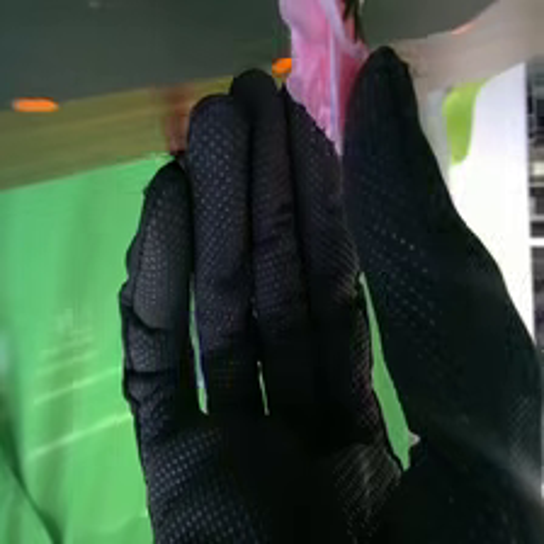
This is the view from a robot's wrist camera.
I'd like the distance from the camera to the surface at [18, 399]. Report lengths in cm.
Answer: It's about 96.8 centimeters away.
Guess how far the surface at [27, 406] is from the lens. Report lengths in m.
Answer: About 0.977 meters from the camera.
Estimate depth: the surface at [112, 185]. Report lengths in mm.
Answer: Looks like 1008 millimeters.
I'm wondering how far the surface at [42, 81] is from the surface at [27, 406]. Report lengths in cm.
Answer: They're about 118.3 centimeters apart.
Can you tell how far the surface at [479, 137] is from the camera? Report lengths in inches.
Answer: Maybe 100.1 inches.
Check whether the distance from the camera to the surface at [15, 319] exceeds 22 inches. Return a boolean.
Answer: True
